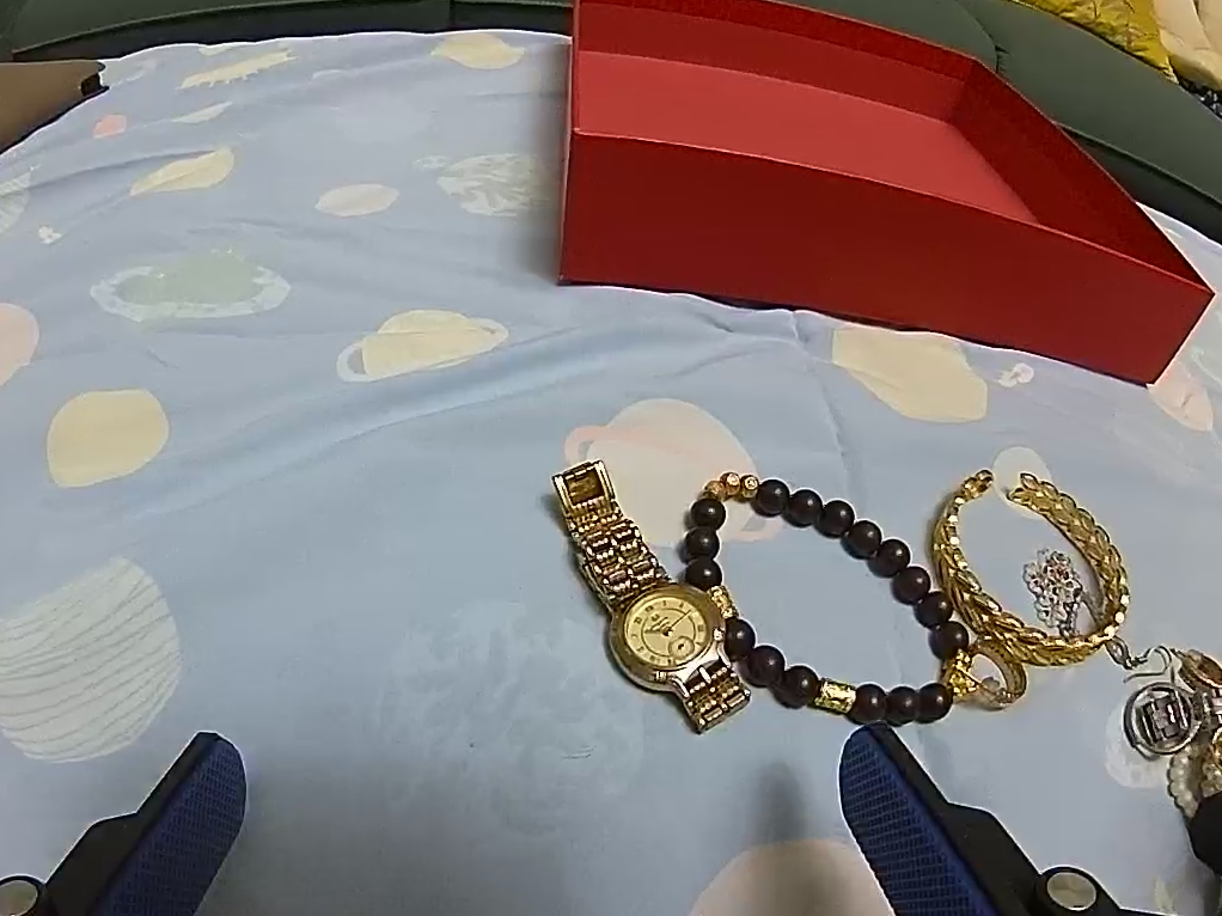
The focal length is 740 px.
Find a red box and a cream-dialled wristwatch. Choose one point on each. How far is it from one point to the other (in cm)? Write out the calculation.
Red box: pixel (951, 234), depth ≈ 18.3 cm
Cream-dialled wristwatch: pixel (665, 628), depth ≈ 14.1 cm
Difference across the image ≈ 14.4 cm
Depth difference = 18.3 − 14.1 = 4.2 cm
Straight-line distance = √(difference across the image² + depth difference²) = √(14.4² + 4.2²) = 15.0 cm
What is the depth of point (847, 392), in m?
0.194
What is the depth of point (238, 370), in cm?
18.4
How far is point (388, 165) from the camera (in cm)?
25.5
